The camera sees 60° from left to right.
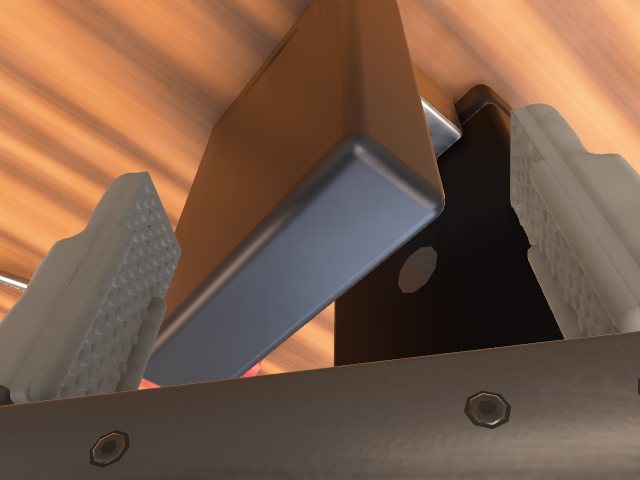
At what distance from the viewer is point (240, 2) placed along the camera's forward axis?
321 mm

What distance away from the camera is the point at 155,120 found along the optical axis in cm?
37.1

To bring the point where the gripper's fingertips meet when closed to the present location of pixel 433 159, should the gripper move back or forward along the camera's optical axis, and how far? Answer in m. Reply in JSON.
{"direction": "forward", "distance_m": 0.027}

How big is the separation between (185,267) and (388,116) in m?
0.10

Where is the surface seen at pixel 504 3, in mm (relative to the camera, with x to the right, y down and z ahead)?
(105, -134, 317)

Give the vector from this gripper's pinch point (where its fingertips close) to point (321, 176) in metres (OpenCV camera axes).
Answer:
(-0.003, -0.003, 0.006)

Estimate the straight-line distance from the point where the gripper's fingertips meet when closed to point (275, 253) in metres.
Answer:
0.04

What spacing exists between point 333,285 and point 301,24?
0.578 feet

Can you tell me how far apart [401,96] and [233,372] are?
0.12 m

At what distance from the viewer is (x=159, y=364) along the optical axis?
215 millimetres

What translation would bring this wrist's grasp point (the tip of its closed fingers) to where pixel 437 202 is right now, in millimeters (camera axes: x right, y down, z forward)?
(31, 4, 12)

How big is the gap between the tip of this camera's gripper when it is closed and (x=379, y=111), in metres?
0.04

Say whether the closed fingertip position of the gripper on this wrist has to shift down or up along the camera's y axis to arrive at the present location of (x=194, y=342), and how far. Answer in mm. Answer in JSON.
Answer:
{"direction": "down", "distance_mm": 53}

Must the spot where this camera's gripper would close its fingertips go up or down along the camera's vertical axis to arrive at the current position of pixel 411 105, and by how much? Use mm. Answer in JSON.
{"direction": "up", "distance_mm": 33}

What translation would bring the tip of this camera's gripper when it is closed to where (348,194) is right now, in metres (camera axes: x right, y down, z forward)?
(0.005, 0.002, 0.009)

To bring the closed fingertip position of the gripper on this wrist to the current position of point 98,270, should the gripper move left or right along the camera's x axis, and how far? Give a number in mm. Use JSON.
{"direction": "left", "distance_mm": 49}

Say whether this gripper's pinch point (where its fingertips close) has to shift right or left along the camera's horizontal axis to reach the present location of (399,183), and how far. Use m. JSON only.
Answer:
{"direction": "right", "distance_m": 0.020}

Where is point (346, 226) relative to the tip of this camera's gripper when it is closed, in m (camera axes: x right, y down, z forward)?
(0.005, 0.011, 0.016)

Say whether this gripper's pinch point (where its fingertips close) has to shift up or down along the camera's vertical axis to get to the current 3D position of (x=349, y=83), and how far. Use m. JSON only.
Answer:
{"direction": "up", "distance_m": 0.035}

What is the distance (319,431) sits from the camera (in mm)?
61
